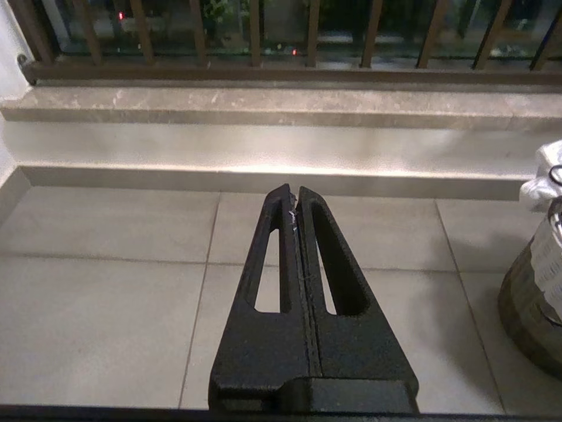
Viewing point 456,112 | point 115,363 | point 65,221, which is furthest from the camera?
point 65,221

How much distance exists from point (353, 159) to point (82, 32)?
0.723m

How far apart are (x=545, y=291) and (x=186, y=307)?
0.661 metres

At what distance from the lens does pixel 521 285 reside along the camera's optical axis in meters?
0.704

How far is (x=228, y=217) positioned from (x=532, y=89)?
0.777m

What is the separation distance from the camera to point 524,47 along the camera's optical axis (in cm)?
88.6

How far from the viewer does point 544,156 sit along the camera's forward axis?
0.658m

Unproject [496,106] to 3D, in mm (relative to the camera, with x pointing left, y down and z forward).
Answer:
(-480, -234, 882)

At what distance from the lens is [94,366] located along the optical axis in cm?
73.7

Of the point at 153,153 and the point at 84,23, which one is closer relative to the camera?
the point at 84,23

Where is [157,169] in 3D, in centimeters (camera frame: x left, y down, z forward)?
(33.2, -11.2, 101.3)

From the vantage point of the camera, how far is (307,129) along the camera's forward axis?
0.924m

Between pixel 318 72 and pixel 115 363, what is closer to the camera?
pixel 115 363

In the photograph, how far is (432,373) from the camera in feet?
2.459

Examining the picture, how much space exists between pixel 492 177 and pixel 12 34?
47.59 inches

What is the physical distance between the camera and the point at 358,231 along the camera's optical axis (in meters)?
0.976

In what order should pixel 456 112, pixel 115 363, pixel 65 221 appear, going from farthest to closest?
pixel 65 221, pixel 456 112, pixel 115 363

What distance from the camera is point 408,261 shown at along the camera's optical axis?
91.8cm

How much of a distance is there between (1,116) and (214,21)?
58.3 cm

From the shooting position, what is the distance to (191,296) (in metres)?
0.847

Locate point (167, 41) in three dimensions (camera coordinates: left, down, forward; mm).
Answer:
(266, -393, 878)

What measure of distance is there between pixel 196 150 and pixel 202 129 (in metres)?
0.068

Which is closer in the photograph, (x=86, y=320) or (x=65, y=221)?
(x=86, y=320)
